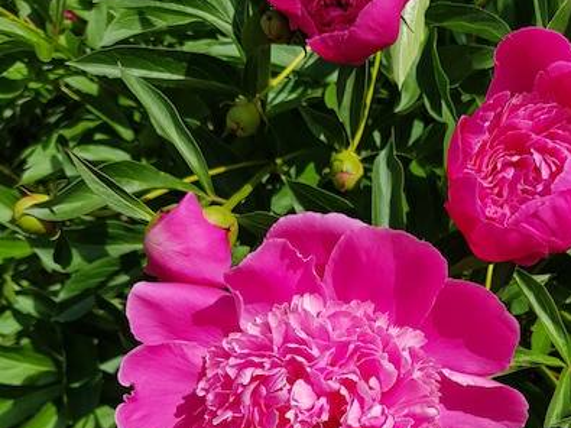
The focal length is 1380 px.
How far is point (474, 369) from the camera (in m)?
0.462
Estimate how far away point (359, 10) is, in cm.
47.6
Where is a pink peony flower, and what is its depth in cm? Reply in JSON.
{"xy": [325, 383], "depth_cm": 43.6}
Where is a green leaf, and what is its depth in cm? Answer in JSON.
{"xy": [162, 67], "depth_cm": 56.6}
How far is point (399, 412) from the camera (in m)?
0.444
